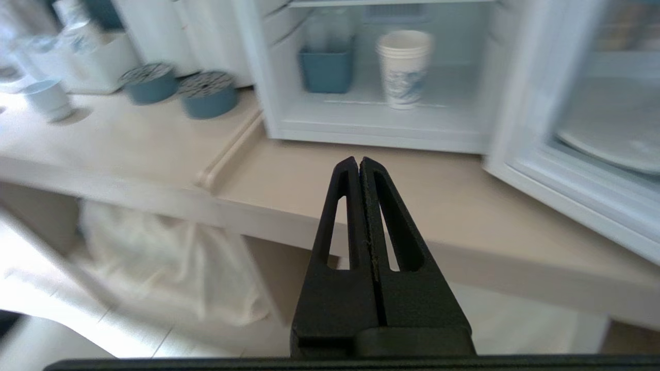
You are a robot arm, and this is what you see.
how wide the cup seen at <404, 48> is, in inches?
Close to 2.6 in.

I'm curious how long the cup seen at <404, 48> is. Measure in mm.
Around 112 mm long.

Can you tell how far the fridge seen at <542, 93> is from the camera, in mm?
I'd say 348 mm.

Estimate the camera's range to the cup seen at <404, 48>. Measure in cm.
About 48.2 cm.

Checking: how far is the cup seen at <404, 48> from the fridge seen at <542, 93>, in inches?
They're about 8.0 in apart.

